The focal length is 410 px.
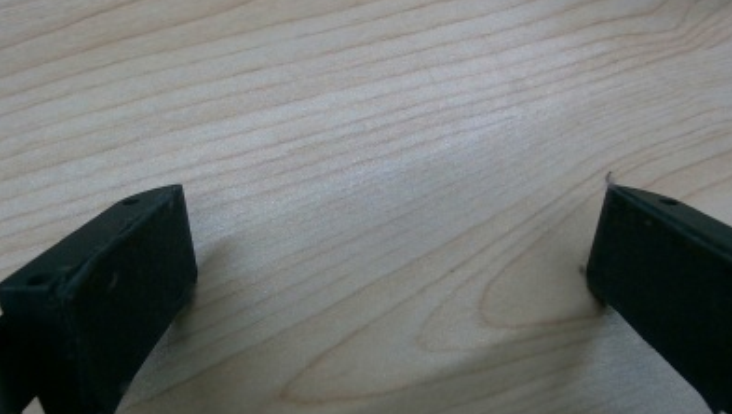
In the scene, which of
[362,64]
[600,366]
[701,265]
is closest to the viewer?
[701,265]

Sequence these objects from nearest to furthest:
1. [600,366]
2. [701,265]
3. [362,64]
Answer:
[701,265] → [600,366] → [362,64]

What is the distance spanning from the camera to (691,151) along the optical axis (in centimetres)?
11.0

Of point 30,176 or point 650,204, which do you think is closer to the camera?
point 650,204

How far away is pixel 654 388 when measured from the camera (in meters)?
0.09

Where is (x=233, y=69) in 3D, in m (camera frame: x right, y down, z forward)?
(-0.039, -0.040, 0.118)

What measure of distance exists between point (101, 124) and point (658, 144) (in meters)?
0.15

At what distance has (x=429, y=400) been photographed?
8.6 centimetres

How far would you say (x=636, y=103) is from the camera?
116 mm

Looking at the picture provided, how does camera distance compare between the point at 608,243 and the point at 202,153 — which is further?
the point at 202,153

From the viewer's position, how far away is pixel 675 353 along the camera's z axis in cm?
6.8

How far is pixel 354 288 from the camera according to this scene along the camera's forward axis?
3.72 inches

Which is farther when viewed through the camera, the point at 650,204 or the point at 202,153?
the point at 202,153

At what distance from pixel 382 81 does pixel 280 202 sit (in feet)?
0.15

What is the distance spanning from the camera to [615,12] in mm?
130

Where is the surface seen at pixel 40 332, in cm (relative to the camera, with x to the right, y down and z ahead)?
(-4.3, 1.7, 5.2)

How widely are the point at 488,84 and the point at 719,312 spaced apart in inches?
3.11

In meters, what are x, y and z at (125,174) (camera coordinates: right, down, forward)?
(-0.063, -0.008, 0.105)

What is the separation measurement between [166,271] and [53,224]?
48 millimetres

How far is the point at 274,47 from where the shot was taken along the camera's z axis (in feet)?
0.40

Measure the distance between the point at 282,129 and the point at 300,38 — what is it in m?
0.03

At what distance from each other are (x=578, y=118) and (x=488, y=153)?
0.03 meters

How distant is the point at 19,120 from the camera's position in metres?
0.11
